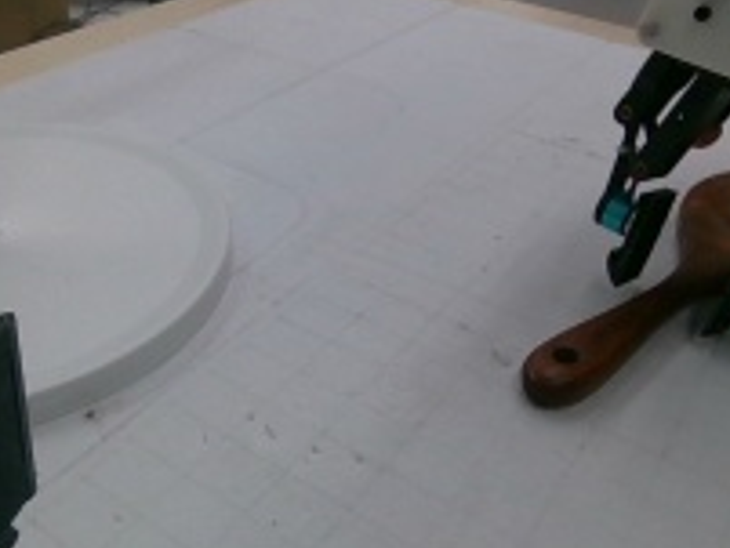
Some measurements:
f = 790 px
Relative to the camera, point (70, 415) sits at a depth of 0.25 m.
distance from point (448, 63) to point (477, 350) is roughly 0.30 m
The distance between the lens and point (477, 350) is 0.30 m.
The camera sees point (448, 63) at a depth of 0.54 m.
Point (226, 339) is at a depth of 0.29 m.
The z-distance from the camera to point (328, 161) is 0.41 m.
